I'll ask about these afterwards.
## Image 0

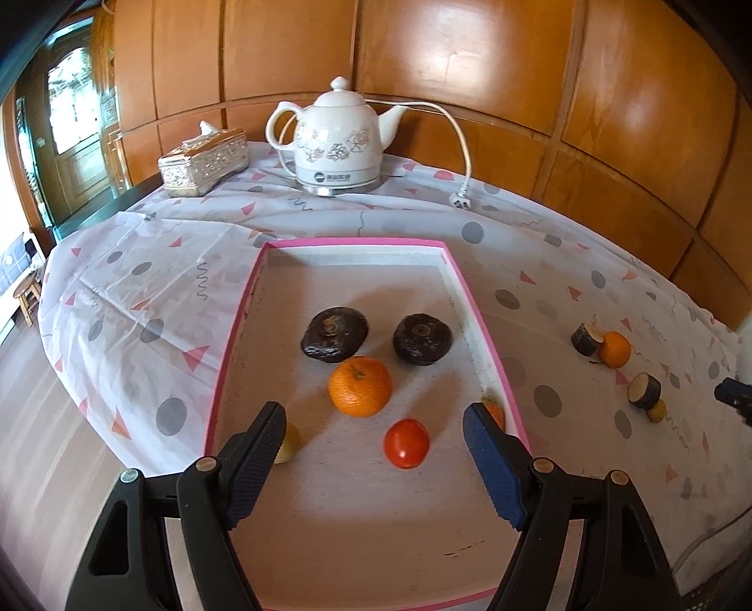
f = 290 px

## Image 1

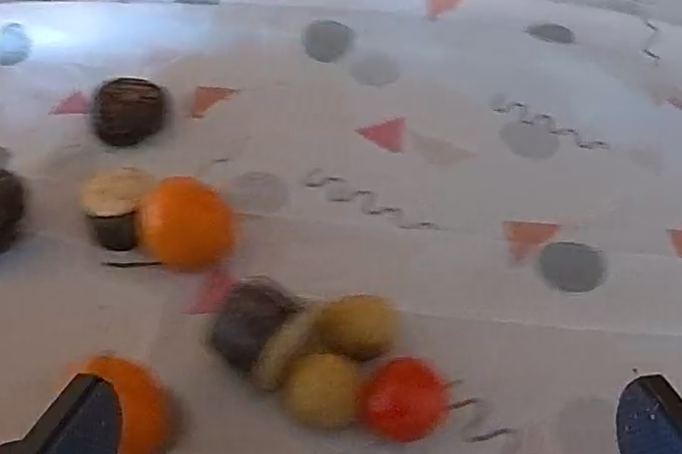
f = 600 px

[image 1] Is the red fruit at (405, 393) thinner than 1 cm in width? Nope.
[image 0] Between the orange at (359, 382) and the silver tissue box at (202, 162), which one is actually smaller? The orange.
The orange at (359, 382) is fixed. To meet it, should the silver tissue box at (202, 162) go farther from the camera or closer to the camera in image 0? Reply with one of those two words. Closer.
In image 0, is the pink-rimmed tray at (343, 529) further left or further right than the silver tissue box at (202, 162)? Right.
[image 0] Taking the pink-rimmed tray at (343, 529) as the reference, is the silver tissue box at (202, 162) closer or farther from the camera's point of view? Farther.
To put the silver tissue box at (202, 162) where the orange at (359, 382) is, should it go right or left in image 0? Right.
